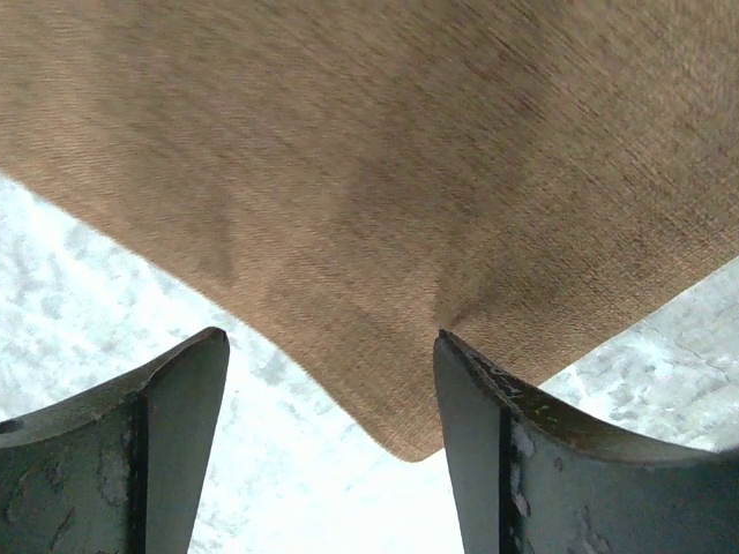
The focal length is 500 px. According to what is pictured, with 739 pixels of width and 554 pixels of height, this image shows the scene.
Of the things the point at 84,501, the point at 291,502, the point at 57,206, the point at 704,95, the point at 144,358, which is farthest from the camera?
the point at 291,502

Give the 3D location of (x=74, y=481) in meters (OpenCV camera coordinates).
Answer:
(-0.040, 0.028, 0.066)

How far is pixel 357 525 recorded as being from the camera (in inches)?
10.23

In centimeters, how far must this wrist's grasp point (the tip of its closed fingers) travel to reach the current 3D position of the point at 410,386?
5.0

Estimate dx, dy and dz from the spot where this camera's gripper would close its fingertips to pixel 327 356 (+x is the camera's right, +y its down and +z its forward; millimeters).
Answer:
(-3, 11, 33)

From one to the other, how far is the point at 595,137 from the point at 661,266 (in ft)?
0.14

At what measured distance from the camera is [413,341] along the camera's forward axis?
0.560 feet

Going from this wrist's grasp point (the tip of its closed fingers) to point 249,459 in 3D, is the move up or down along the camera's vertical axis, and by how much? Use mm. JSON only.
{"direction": "down", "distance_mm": 70}

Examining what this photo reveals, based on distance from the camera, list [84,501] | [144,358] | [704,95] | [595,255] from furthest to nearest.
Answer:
[144,358] → [595,255] → [704,95] → [84,501]

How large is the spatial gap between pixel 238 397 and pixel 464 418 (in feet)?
0.41

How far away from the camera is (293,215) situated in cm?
14.8

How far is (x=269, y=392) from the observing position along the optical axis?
202 millimetres

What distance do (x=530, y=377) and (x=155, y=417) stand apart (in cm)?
12.3

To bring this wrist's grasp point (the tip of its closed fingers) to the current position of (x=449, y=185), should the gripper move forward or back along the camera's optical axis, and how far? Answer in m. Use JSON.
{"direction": "back", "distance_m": 0.018}

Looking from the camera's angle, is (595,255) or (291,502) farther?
(291,502)

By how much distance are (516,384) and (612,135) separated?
0.06 metres

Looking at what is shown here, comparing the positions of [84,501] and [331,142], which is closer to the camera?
[84,501]

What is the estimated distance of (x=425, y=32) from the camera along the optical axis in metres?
0.11

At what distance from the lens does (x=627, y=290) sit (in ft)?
0.47

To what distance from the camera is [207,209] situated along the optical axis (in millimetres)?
152

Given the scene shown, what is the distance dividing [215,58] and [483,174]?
73 millimetres

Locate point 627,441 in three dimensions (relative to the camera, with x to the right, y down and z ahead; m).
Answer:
(0.037, 0.024, 0.072)

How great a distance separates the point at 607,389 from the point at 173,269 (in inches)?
6.01

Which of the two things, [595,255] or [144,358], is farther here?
[144,358]

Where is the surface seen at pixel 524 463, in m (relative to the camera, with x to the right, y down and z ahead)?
(0.023, 0.028, 0.074)

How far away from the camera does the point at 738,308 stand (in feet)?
0.47

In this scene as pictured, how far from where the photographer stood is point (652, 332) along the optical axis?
0.15 m
